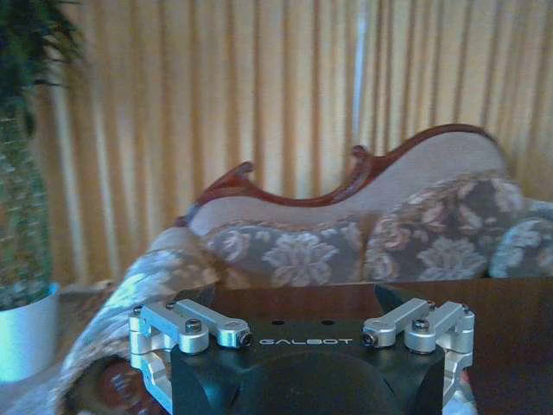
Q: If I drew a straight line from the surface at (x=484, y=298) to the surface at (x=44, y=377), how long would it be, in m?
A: It's about 1.761 m.
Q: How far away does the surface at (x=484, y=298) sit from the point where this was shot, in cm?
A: Estimated at 47.2 cm.
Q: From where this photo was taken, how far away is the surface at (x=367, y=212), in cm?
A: 165.6 cm, roughly.
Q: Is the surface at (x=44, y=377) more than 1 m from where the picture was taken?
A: Yes
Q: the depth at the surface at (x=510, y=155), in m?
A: I'd estimate 2.336 m.
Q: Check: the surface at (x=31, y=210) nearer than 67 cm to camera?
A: No
